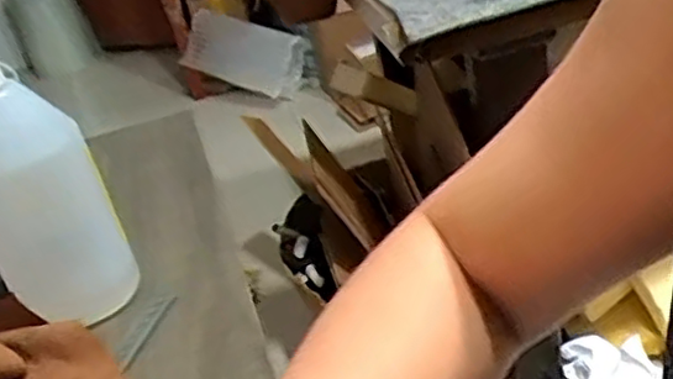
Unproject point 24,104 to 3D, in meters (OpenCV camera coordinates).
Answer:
(-0.182, -0.050, 0.468)

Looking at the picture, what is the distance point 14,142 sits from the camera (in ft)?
1.540

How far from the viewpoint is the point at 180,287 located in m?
0.525

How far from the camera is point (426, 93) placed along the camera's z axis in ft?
4.013

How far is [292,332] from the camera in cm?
161.2

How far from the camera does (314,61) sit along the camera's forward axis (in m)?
2.592

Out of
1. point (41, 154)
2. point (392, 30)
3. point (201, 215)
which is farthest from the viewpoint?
point (392, 30)

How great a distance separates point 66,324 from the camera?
1.572ft

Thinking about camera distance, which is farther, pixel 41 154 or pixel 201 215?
pixel 201 215

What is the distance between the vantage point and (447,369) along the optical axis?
31.5 centimetres

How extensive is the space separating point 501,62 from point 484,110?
0.086m

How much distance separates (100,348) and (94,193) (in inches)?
4.21

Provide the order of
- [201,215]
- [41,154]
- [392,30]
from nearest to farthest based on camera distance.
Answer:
[41,154], [201,215], [392,30]

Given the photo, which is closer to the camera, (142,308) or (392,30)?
(142,308)

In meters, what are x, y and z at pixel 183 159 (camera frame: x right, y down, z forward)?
(-0.134, -0.026, 0.692)

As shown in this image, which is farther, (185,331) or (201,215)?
(201,215)

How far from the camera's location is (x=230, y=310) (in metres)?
0.486

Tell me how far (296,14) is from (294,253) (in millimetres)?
502

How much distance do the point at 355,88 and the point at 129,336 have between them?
96.3cm

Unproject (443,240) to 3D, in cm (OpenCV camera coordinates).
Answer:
(4.7, 2.2, 33.9)

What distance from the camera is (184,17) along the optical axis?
2.420 m

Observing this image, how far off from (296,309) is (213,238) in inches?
42.97
